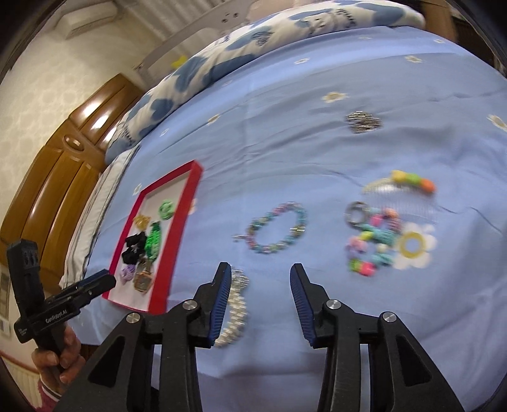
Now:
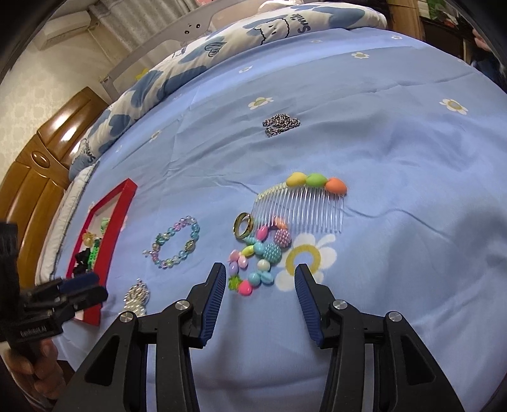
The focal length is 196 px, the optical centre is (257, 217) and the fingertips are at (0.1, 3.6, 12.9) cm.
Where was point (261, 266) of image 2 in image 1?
[381, 250]
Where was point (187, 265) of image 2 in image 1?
[296, 250]
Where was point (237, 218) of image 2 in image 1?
[349, 206]
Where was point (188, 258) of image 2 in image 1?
[298, 243]
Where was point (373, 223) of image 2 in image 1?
[457, 217]
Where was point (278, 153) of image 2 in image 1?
[371, 150]
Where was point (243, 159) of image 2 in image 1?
[335, 151]
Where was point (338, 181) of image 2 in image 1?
[429, 182]
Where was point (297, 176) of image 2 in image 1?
[399, 173]
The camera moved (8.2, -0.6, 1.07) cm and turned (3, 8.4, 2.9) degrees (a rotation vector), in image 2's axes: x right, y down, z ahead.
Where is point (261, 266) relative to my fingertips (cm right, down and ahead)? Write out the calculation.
Match in image 1: (381, 250)
Lens distortion: too large to triangulate
Depth by eye: about 14.0 cm
Right of the camera = (x - centre x) * depth / focal length = (261 - 257) * 14.0 / 196 = 0.3 cm
Down from the camera = (y - centre y) * depth / focal length = (266 - 217) * 14.0 / 196 = 3.5 cm
From the fingertips = (right, down, depth) - fingertips = (0.3, 3.5, 14.0) - (0.1, 3.6, 12.9) = (0.2, -0.1, 1.1) cm
Would closing now pinch that exact spot? maybe
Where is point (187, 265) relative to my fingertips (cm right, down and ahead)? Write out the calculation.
Match in image 1: (296, 250)
Lens distortion: too large to triangulate
Depth by eye: about 17.8 cm
Right of the camera: about -6.9 cm
Down from the camera: about 4.6 cm
From the fingertips = (right, down, depth) - fingertips = (-6.9, 4.6, 17.8) - (0.1, 3.6, 12.9) = (-7.0, 1.0, 4.9) cm
Would closing now pinch that exact spot? no
